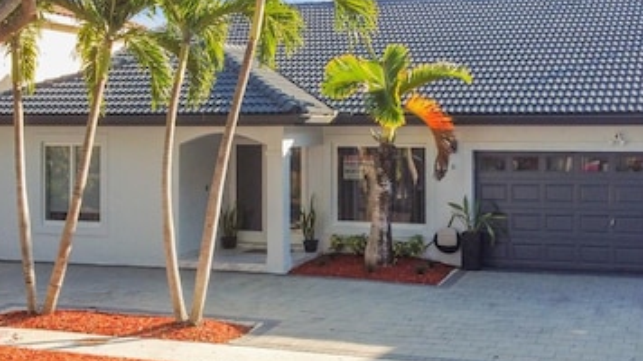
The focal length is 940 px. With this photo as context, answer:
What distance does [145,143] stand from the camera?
17.5 meters

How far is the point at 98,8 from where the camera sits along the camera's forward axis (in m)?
11.8

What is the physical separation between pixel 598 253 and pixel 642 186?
1378mm

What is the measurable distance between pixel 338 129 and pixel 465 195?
2711 mm

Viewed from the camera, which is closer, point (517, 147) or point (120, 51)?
point (517, 147)

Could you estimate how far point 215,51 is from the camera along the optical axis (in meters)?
12.3

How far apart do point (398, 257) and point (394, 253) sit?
215 mm

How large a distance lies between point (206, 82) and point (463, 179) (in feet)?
19.9

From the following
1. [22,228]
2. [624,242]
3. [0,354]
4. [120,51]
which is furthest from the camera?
[120,51]

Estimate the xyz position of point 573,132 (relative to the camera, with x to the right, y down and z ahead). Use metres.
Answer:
(4.44, -0.84, 16.62)

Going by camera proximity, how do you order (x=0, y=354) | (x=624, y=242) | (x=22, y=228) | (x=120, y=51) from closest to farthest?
(x=0, y=354) → (x=22, y=228) → (x=624, y=242) → (x=120, y=51)

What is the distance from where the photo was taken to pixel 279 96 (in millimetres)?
16361

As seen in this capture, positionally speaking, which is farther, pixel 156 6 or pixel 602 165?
pixel 602 165

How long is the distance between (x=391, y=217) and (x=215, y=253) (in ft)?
11.4

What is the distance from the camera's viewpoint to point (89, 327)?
38.9 ft

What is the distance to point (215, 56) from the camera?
12.4m

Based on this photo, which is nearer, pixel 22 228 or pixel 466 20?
pixel 22 228

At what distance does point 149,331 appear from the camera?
38.2ft

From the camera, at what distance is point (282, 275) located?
16.3m

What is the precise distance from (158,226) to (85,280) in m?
1.89

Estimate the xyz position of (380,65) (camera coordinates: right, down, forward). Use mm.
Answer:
(971, -1887, 15689)

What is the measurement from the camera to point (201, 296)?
1174 centimetres

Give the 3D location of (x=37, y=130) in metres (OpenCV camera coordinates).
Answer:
(-5.40, -0.93, 18.10)
